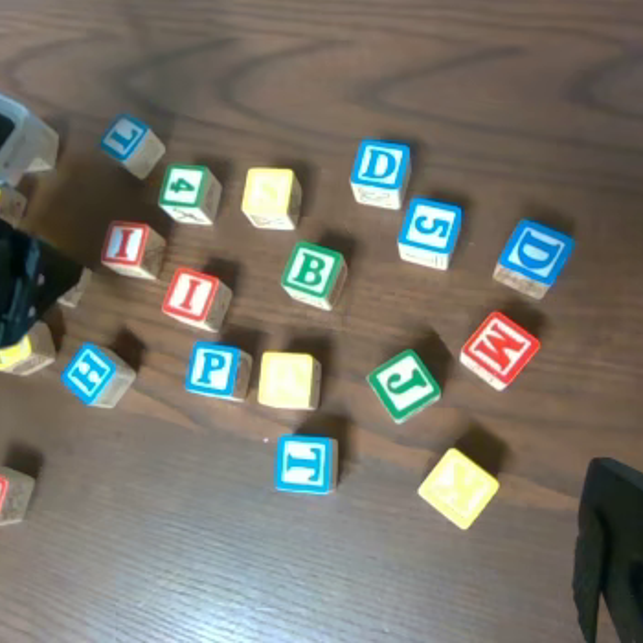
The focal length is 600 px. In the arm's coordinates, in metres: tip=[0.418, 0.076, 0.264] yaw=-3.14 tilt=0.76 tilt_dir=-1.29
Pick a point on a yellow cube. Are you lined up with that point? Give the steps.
Yellow cube: pixel (460, 487)
Going straight down, the gripper lands at: (378, 503)
Error right in the image ≈ 0.044 m
Error up in the image ≈ 0.009 m
Image right, in the arm's axes = (cos(yaw), sin(yaw)) = (cos(-3.14), sin(-3.14)) = (-1.000, -0.002)
Image up, in the arm's axes = (-sin(yaw), cos(yaw)) = (0.002, -1.000)
Move = error right × image right + error up × image up = 0.044 × (-1.000, -0.002) + 0.009 × (0.002, -1.000) = (-0.044, -0.009) m
New position = tip + move = (0.418, 0.076) + (-0.044, -0.009) = (0.374, 0.067) m
Length of the move = √((-0.044)² + (-0.009)²) = 0.045 m
Lined up (within 0.02 m)? 0.045 ≥ 0.02, so no
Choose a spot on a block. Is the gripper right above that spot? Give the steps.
Block: pixel (502, 348)
Going straight down, the gripper lands at: (378, 503)
Error right in the image ≈ 0.071 m
Error up in the image ≈ 0.080 m
Image right, in the arm's axes = (cos(yaw), sin(yaw)) = (cos(-3.14), sin(-3.14)) = (-1.000, -0.002)
Image up, in the arm's axes = (-sin(yaw), cos(yaw)) = (0.002, -1.000)
Move = error right × image right + error up × image up = 0.071 × (-1.000, -0.002) + 0.080 × (0.002, -1.000) = (-0.071, -0.080) m
New position = tip + move = (0.418, 0.076) + (-0.071, -0.080) = (0.347, -0.004) m
Length of the move = √((-0.071)² + (-0.080)²) = 0.107 m
Lined up (within 0.02 m)? 0.107 ≥ 0.02, so no
